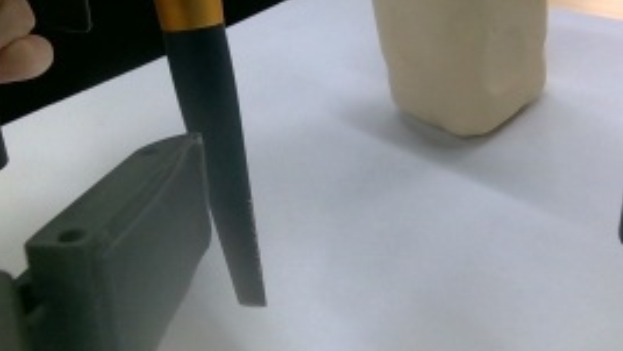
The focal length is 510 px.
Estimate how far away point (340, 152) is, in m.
0.318
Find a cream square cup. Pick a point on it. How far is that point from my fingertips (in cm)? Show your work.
Where the fingertips would meet: at (410, 154), depth ≈ 11.2 cm
Cream square cup: at (463, 8), depth ≈ 25.0 cm
Ahead = object depth - fingertip depth = 25.0 - 11.2 = 13.8 cm
Right of the fingertips ≈ 3.7 cm
Down from the fingertips ≈ -6.4 cm
Total distance = √(ahead² + right² + down²) = √(13.8² + 3.7² + (-6.4)²) = 15.7 cm
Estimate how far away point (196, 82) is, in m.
0.137
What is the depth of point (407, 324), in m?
0.209
